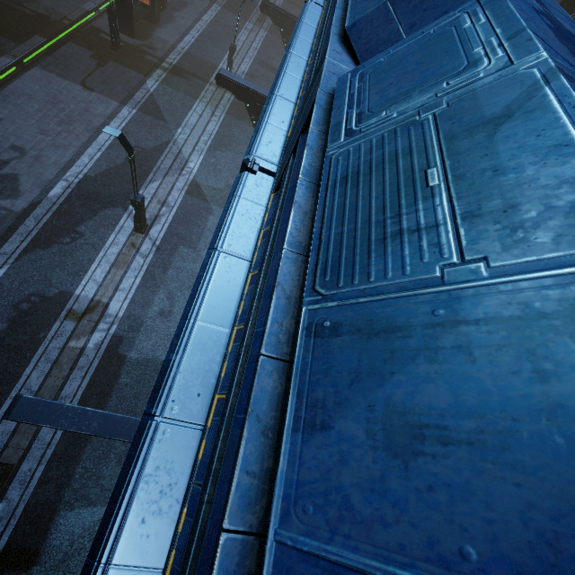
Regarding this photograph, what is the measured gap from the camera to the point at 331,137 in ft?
5.37

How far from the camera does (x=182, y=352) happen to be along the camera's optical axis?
2.22m

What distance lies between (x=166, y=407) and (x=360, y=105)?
230cm

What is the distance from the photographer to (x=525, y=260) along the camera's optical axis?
29.6 inches

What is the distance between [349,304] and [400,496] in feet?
1.74

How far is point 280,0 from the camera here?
3594 centimetres

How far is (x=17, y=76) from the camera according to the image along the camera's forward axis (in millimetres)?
18344

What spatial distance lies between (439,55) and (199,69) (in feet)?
95.1

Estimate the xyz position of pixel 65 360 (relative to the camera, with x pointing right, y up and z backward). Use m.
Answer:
(-9.11, -3.00, -11.78)

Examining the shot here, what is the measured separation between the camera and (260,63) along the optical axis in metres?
27.6

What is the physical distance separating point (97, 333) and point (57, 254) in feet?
14.5

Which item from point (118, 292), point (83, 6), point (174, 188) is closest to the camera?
point (118, 292)

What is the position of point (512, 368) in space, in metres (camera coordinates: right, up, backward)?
(0.51, -0.18, -0.65)

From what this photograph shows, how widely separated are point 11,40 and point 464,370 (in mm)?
31793

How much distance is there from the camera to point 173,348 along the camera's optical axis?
226 cm

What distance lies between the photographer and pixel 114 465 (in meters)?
10.9

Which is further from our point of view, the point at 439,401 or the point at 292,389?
the point at 292,389

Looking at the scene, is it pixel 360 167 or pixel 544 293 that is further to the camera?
pixel 360 167

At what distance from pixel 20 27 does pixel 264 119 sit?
2957cm

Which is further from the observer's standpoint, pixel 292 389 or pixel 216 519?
pixel 216 519

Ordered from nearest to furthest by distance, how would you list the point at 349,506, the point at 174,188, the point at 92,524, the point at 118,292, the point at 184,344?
the point at 349,506 < the point at 184,344 < the point at 92,524 < the point at 118,292 < the point at 174,188

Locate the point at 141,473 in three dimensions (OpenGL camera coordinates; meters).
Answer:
(-0.92, -1.17, -1.82)

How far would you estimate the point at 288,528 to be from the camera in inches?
28.3
